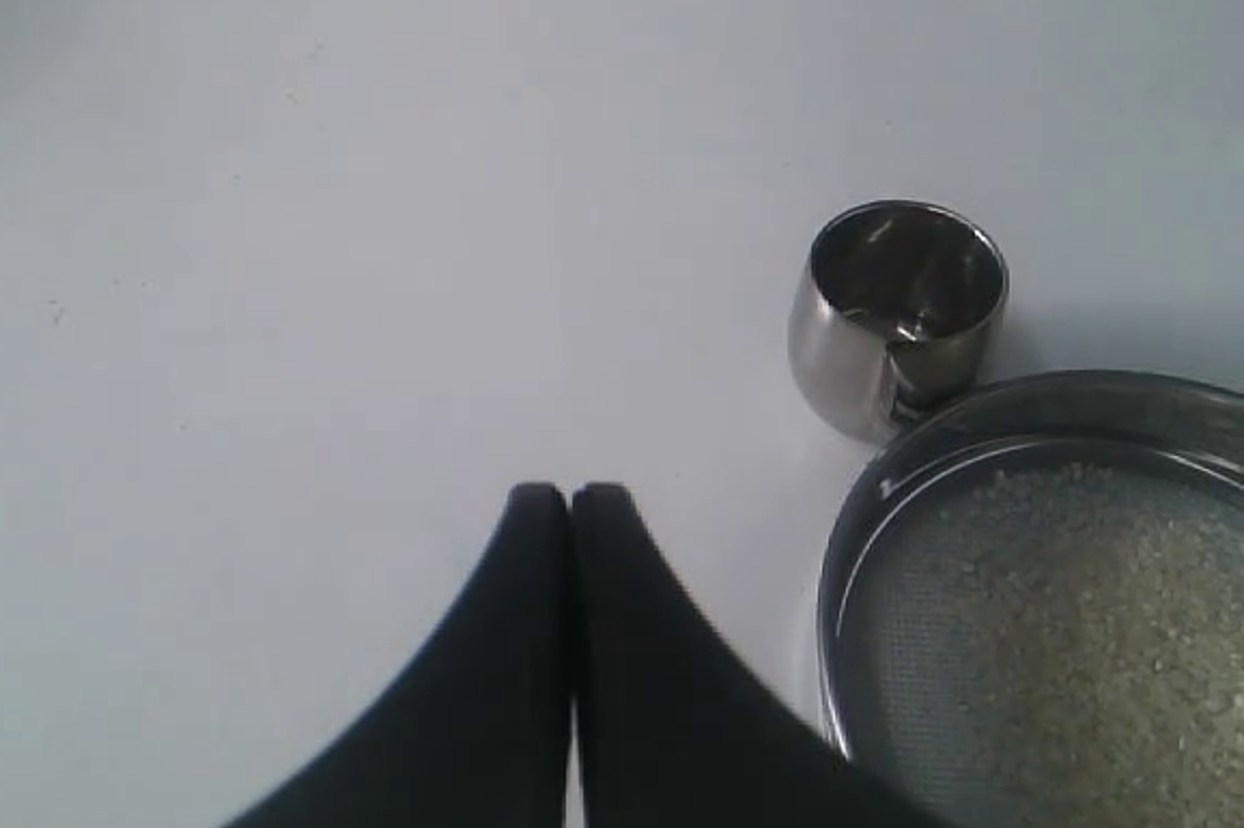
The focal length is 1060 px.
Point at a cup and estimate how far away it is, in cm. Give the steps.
Pixel: (902, 304)
Endpoints: (856, 434), (931, 208)
Apparent size = sqrt((931 - 856)^2 + (434 - 208)^2) = 238 px
Actual size ≈ 9.0 cm
Distance from the camera = focal length * actual size / apparent size = 1060 * 9.0 / 238 = 40.1 cm
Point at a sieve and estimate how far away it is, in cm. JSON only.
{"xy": [1032, 590], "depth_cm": 36.7}
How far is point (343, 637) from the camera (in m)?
0.386
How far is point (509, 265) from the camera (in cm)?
49.8
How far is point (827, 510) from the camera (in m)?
0.402
